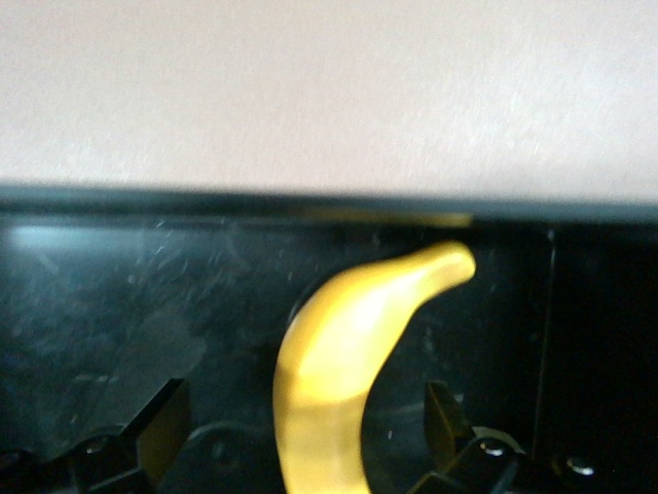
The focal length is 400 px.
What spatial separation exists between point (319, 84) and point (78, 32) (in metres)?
0.100

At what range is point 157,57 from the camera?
163 mm

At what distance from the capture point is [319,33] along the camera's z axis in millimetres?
165

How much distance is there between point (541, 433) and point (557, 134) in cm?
13.7

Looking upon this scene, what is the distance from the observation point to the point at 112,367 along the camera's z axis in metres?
0.178

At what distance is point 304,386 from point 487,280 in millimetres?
94

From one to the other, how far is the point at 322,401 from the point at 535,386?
4.22 inches

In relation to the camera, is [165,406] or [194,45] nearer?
[165,406]

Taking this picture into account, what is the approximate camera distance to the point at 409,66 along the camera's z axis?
168mm

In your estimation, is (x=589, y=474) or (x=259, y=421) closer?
(x=589, y=474)

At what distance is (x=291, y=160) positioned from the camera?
0.171 metres

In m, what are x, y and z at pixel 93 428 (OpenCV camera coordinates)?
(-0.110, 0.081, 0.181)

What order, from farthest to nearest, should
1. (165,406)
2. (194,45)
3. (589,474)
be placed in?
(194,45) > (165,406) > (589,474)

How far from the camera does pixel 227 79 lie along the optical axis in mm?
166

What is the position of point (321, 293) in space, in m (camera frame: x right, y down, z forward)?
(-0.004, 0.016, 0.152)

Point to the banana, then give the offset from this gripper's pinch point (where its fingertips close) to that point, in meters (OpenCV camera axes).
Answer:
(339, 359), offset (0.013, -0.024, -0.023)

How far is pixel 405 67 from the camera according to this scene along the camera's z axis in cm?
16.8

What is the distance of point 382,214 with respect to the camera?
0.396 ft
